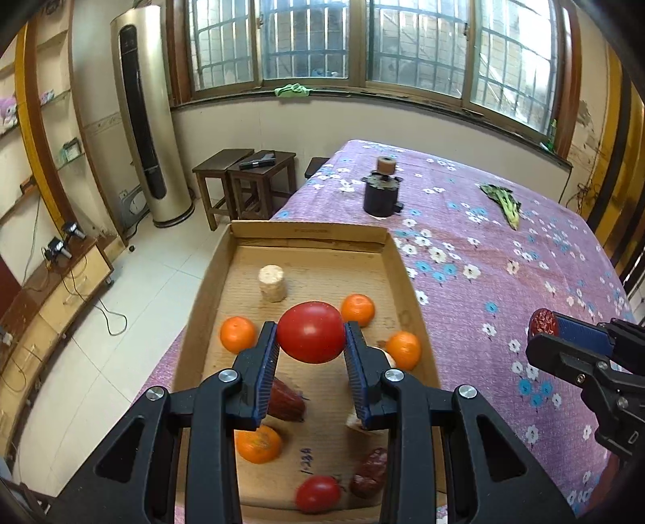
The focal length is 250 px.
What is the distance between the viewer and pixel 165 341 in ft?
3.388

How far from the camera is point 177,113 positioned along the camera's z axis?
1.459m

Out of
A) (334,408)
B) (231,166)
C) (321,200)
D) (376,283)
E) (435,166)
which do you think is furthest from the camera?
(231,166)

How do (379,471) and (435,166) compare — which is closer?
(379,471)

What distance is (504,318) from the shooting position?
0.800ft

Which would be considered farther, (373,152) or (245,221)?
(373,152)

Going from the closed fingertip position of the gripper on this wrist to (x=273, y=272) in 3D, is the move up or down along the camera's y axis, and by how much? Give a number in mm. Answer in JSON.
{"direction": "up", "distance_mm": 27}

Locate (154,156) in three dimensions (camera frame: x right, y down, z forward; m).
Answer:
(-1.067, -0.739, 1.339)

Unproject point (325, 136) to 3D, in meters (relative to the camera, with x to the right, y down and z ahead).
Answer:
(0.090, -0.739, 1.309)

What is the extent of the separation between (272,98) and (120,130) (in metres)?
1.211

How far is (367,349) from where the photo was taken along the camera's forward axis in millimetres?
95

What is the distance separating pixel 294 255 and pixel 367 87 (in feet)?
4.408

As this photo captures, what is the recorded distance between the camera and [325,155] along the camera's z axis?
4.555 ft

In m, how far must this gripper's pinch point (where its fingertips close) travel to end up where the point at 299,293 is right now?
0.139

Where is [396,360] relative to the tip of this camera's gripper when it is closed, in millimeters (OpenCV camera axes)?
(73, 47, 60)

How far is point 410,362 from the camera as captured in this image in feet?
0.621

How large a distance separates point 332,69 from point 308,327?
1656 millimetres

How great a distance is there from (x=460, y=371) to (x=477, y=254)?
0.203 meters

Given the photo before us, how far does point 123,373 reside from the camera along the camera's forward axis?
0.874 metres

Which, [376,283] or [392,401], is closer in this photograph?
[392,401]

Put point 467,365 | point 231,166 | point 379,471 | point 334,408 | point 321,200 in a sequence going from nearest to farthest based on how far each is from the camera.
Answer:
point 379,471 → point 334,408 → point 467,365 → point 321,200 → point 231,166

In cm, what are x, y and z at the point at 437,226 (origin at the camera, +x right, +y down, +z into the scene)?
(21.5, -6.4, 37.8)

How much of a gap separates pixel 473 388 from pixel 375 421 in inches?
1.40

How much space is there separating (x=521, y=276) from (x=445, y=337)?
0.199 m

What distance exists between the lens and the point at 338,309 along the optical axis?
258mm

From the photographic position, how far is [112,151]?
1.283 metres

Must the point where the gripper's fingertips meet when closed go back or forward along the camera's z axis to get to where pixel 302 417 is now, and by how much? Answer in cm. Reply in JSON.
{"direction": "forward", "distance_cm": 4.4}
